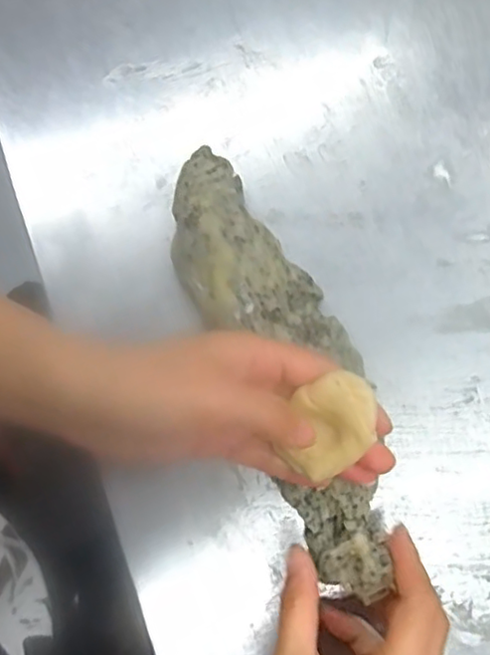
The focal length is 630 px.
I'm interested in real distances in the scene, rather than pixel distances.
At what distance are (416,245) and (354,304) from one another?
51 mm

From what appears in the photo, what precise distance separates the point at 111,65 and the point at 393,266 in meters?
0.214

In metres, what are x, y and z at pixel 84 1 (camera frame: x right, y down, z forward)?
(-0.100, -0.205, 0.404)

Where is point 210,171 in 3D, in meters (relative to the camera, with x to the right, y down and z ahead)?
(-0.019, -0.087, 0.357)

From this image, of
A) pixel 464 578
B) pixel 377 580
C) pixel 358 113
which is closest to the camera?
pixel 377 580

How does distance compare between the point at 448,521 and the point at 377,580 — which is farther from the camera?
the point at 448,521

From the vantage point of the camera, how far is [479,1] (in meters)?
0.397

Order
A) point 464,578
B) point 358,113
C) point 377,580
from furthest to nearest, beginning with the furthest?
point 358,113, point 464,578, point 377,580

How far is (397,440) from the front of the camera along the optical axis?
35.3 centimetres

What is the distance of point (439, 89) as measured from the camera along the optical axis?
0.389 metres

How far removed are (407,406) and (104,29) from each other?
29.6 cm

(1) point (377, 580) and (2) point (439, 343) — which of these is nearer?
(1) point (377, 580)

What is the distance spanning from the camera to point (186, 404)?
0.259 metres

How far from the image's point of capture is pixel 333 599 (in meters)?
0.338

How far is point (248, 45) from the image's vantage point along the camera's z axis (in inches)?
15.74

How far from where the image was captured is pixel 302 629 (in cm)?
28.3

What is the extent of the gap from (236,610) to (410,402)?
0.148 meters

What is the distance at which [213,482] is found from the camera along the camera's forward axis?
350mm

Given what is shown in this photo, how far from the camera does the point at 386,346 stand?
36.1 centimetres

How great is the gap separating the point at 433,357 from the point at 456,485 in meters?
0.072

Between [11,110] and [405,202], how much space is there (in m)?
0.246

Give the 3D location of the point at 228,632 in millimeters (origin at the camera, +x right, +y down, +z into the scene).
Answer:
(-8, 163, 341)

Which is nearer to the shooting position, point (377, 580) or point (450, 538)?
point (377, 580)
